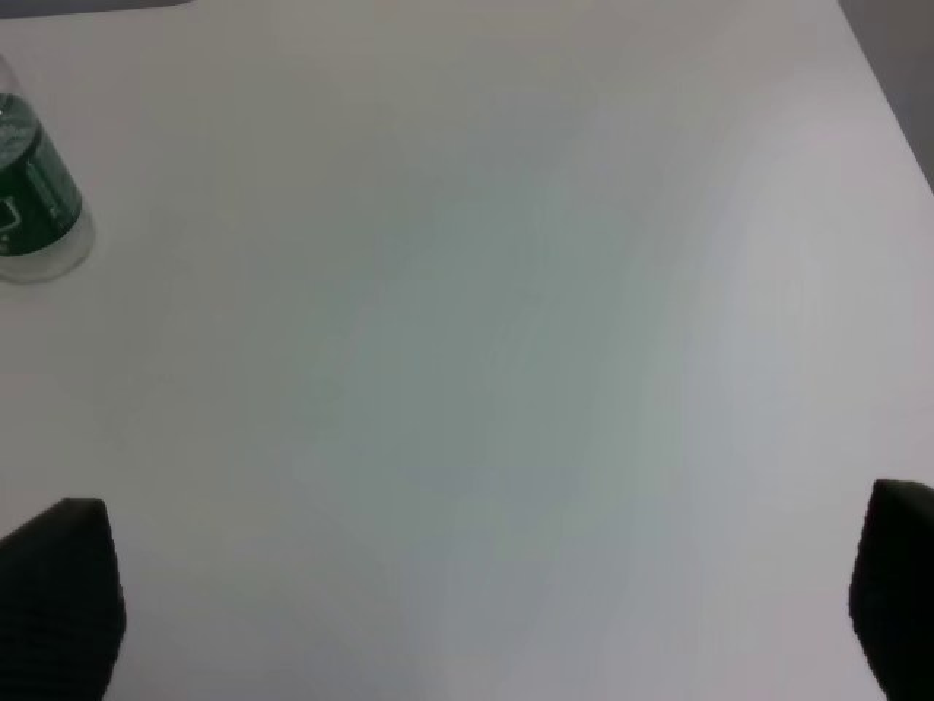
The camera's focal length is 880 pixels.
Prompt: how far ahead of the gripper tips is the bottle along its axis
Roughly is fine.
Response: 26 centimeters

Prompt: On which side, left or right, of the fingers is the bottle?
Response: Left

